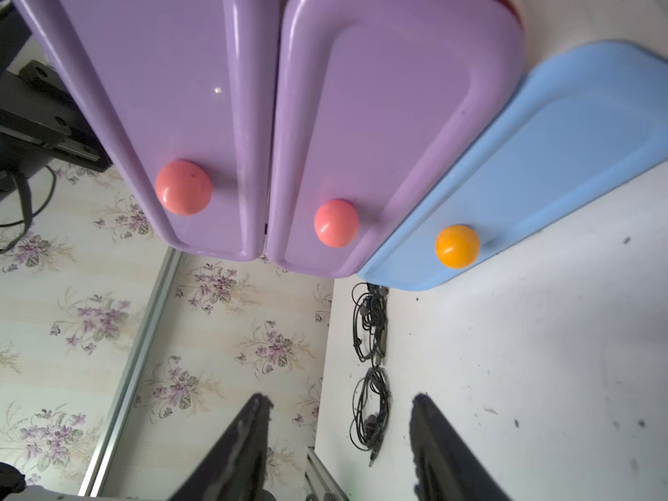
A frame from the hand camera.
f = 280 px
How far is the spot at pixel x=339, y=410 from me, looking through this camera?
17.8 in
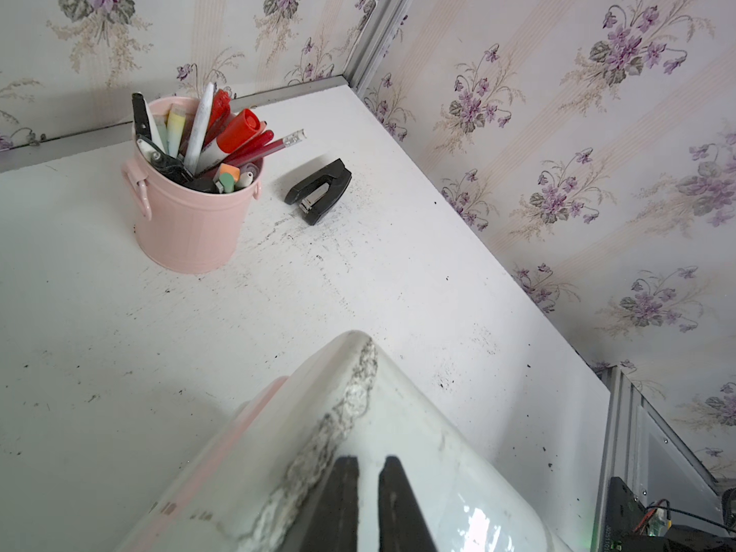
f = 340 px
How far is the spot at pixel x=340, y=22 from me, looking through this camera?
22.1 in
